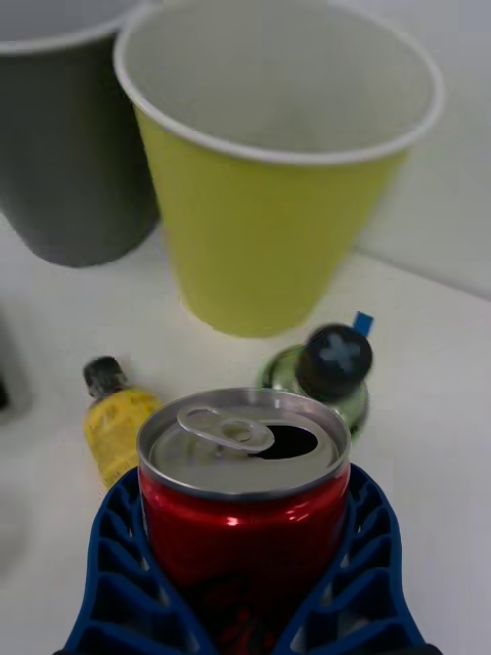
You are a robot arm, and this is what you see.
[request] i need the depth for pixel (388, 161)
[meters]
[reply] ~0.226 meters.
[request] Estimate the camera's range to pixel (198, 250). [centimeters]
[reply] ~30.8 centimeters.
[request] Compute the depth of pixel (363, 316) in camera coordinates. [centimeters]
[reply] ~43.4 centimeters.
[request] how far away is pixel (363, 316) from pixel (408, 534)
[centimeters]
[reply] ~21.1 centimeters.
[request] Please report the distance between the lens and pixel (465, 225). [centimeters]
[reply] ~40.0 centimeters.
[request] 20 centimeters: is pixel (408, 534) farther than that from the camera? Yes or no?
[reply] Yes.
